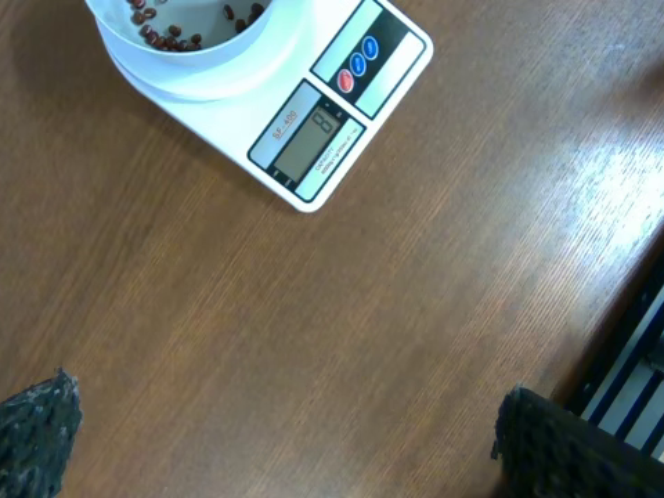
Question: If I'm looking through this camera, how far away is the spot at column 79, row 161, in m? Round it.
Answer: 0.31

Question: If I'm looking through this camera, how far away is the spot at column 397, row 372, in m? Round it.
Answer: 0.33

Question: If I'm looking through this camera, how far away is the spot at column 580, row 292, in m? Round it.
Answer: 0.34

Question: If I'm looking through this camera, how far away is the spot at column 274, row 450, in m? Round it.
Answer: 0.32

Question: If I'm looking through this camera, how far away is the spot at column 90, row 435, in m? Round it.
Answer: 0.31

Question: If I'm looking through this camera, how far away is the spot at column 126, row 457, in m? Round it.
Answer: 0.31

